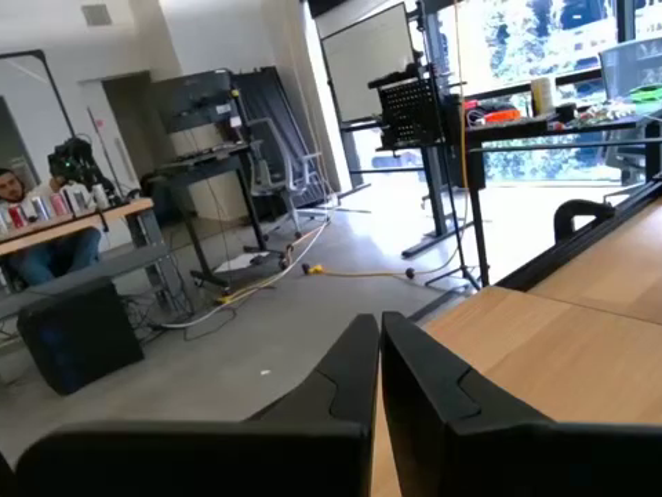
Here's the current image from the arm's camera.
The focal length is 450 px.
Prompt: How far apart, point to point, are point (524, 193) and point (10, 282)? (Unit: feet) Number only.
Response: 12.1

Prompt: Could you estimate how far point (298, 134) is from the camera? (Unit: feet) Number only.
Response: 15.0

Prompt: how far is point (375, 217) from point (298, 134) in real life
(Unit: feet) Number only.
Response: 4.0

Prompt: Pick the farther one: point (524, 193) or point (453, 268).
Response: point (524, 193)

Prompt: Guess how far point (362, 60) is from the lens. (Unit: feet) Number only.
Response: 13.3

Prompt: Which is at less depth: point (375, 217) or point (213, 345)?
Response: point (213, 345)

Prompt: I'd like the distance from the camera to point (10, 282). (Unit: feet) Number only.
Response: 8.3

